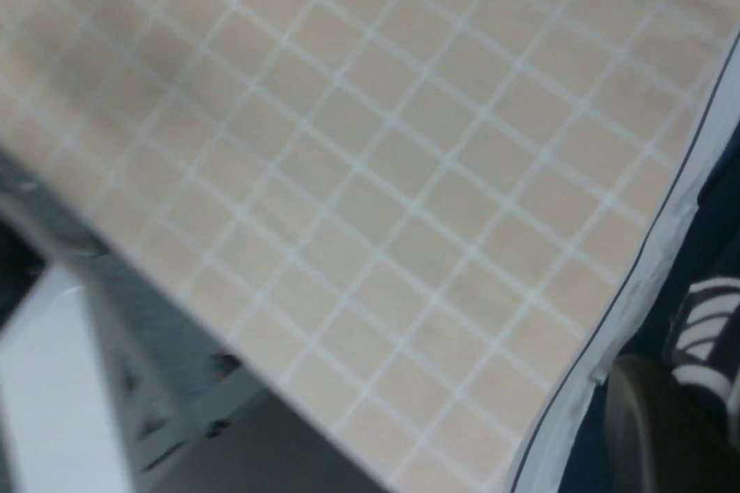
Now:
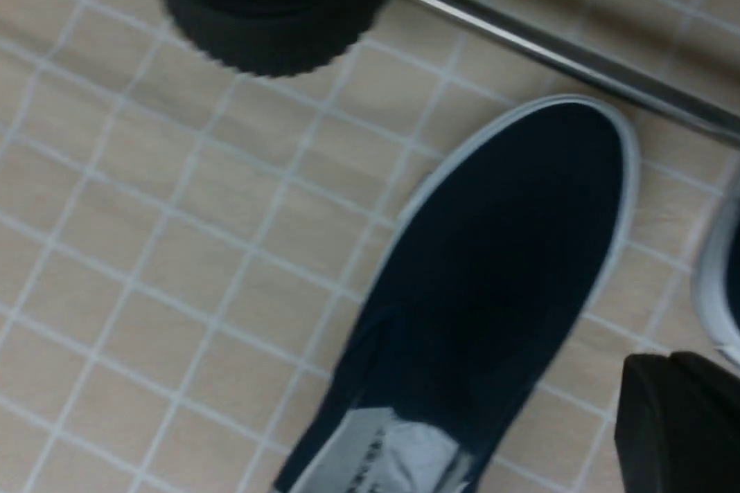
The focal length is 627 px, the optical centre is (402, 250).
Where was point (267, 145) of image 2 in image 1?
out of view
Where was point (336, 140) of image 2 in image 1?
out of view
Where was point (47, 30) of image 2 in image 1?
out of view
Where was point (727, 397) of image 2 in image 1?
on the gripper
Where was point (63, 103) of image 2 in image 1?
out of view
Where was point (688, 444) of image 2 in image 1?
on the gripper
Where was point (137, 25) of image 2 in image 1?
out of view
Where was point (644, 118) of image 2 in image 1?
out of view
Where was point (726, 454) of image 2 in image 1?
on the gripper
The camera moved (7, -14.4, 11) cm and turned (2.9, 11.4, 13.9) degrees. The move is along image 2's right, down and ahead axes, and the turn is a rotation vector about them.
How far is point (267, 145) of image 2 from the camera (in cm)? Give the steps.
Match in image 1: out of view, so can't triangulate
Depth ≈ 32.9 cm
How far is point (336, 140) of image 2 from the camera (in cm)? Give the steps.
Match in image 1: out of view, so can't triangulate
Depth ≈ 32.7 cm
